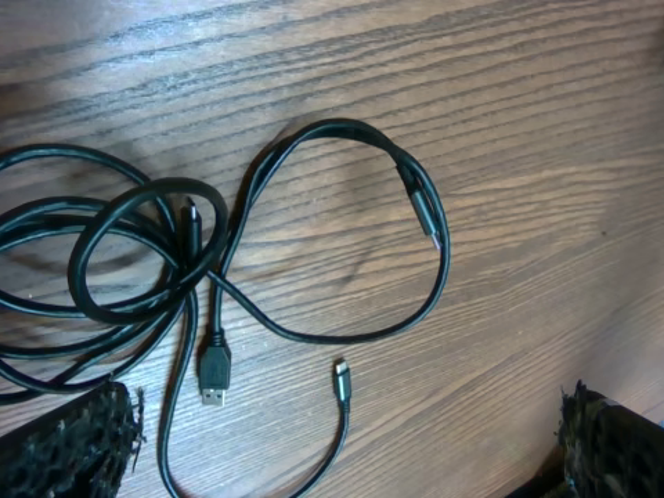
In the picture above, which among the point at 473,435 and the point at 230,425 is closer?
the point at 230,425

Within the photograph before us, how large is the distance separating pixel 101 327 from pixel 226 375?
0.068m

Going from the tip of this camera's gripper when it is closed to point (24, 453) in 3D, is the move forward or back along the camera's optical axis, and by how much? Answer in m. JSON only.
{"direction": "back", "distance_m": 0.027}

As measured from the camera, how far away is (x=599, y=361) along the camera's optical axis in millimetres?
466

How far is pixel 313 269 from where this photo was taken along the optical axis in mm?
258

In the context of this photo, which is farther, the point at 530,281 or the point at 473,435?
the point at 473,435

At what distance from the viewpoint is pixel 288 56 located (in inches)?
8.22

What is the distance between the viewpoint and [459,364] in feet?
1.163

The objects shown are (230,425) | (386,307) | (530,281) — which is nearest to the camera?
(230,425)

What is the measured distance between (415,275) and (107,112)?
0.198 metres

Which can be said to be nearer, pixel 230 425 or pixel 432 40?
pixel 432 40

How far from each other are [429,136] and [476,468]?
13.17 inches

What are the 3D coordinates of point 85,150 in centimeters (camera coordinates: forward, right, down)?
(18.2, -9.7, -3.9)

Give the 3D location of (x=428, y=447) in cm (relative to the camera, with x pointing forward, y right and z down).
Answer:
(37.7, 8.2, 16.9)

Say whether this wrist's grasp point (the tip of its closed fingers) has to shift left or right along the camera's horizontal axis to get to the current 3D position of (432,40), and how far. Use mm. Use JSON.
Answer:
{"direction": "right", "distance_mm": 50}

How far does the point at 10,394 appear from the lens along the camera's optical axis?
197mm

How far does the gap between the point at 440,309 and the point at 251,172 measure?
6.79 inches

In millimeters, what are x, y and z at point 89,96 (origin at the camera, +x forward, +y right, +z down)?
(181, -95, -60)

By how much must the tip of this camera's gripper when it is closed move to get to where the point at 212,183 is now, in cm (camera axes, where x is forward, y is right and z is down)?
(12.0, -6.0, -6.5)

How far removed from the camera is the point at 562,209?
341 mm

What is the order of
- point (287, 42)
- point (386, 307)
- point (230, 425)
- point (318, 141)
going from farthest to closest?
point (386, 307) > point (230, 425) > point (318, 141) > point (287, 42)

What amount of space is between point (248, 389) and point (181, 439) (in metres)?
0.045

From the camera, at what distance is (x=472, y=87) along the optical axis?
26.1cm

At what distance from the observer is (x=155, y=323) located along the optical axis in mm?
224

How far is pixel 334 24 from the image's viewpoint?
212 mm

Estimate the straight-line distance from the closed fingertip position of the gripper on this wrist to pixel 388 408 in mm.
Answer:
257

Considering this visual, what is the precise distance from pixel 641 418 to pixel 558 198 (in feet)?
0.961
